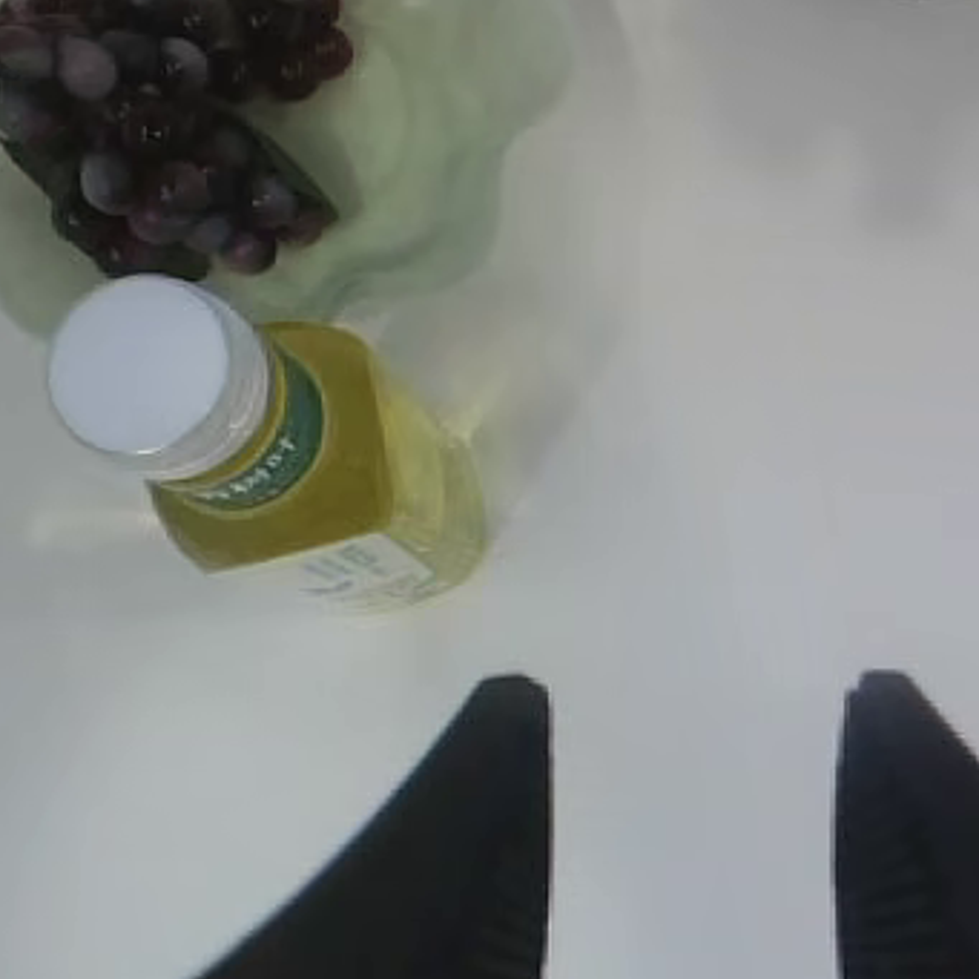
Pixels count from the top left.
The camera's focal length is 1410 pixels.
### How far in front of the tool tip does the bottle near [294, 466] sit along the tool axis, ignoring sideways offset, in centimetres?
20.1 centimetres.

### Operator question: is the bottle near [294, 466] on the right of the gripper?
No.

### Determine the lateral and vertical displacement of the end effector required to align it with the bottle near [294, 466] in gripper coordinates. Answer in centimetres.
9.0 centimetres to the left, then 6.0 centimetres down.

